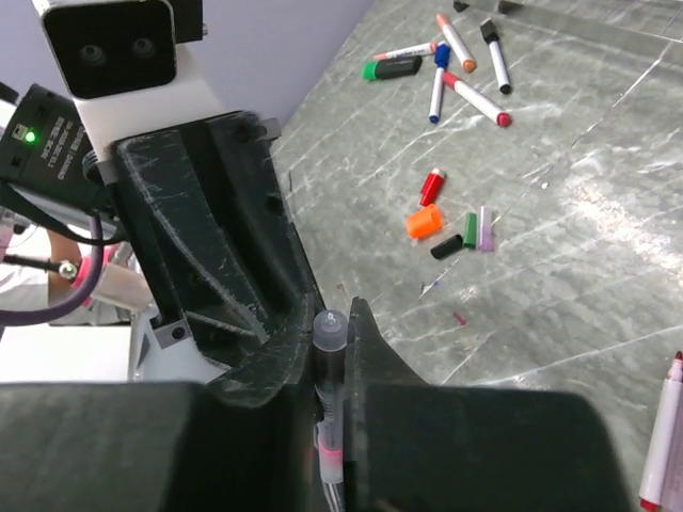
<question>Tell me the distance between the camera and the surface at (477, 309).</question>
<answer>Maybe 0.35 m.</answer>
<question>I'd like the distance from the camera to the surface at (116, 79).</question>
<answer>I'd estimate 0.16 m.</answer>
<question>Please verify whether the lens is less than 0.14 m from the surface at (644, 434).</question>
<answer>no</answer>
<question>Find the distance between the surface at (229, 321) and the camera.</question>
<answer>I'd estimate 0.17 m.</answer>
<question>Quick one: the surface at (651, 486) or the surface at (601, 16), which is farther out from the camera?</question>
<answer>Farther: the surface at (601, 16)</answer>
